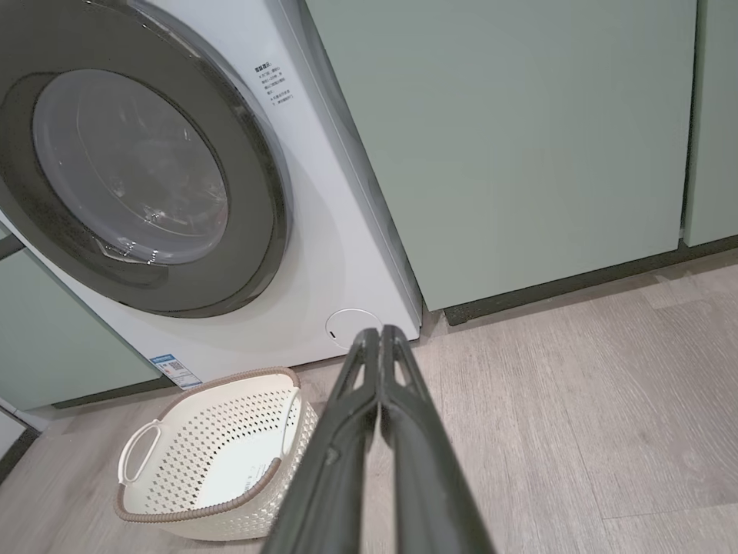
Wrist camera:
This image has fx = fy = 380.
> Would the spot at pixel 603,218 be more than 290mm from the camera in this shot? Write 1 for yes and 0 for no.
1
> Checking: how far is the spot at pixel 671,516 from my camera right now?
approximately 39.8cm
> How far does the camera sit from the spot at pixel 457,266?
approximately 63.6cm
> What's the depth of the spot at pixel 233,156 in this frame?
approximately 50.8cm
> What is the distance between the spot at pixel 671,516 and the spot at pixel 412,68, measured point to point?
approximately 60.5cm
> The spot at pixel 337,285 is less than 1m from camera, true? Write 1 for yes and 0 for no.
1
